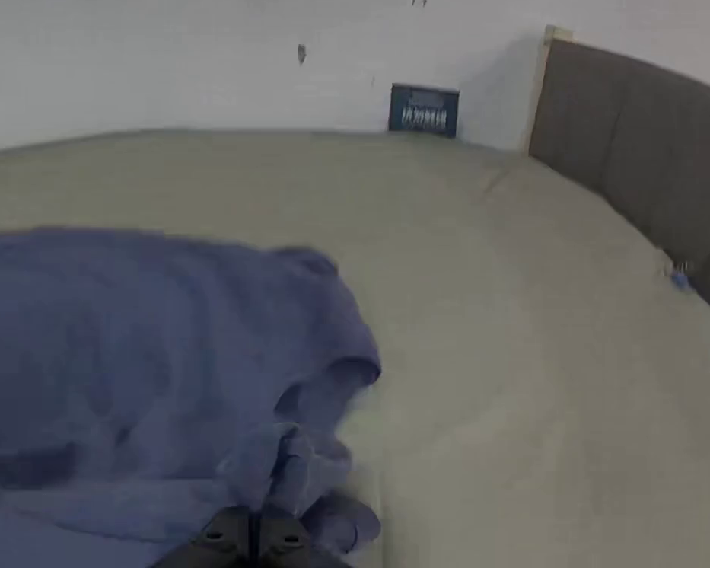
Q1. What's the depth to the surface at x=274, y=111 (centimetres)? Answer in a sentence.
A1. In this image, the depth of the surface at x=274, y=111 is roughly 100.4 cm.

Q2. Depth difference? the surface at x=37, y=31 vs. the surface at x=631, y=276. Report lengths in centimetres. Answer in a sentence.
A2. The offset in depth of the surface at x=37, y=31 relative to the surface at x=631, y=276 is 24.0 cm.

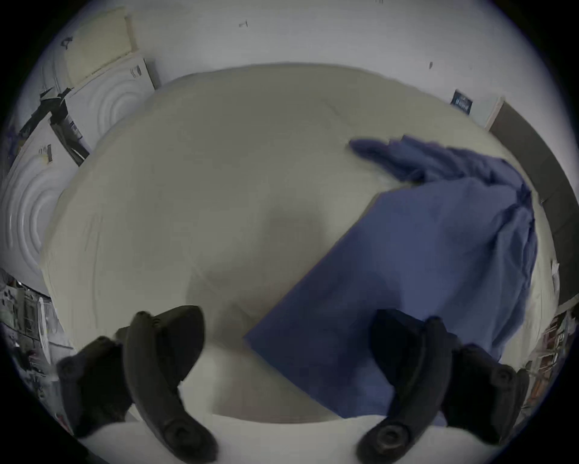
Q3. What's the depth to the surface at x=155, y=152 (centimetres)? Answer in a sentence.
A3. In this image, the depth of the surface at x=155, y=152 is roughly 19.5 cm.

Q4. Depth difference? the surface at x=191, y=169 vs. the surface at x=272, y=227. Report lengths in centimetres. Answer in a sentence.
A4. The offset in depth of the surface at x=191, y=169 relative to the surface at x=272, y=227 is 3.7 cm.

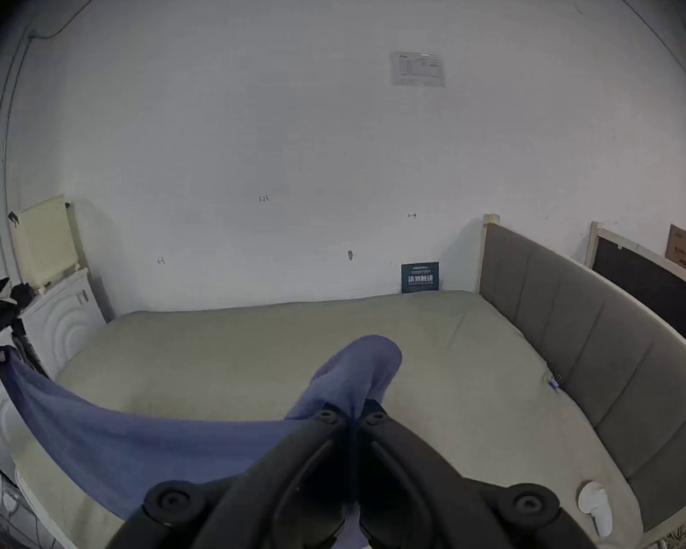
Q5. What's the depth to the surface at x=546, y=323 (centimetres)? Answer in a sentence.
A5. In this image, the depth of the surface at x=546, y=323 is roughly 53.9 cm.

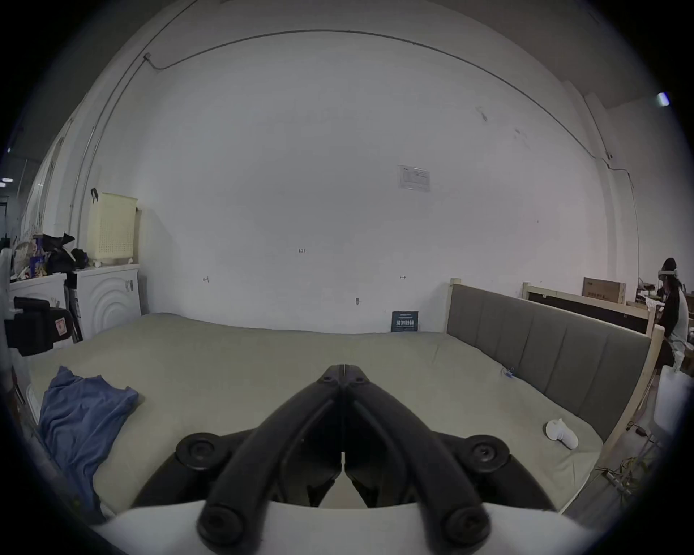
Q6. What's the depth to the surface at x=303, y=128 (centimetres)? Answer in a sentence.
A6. In this image, the depth of the surface at x=303, y=128 is roughly 108.2 cm.

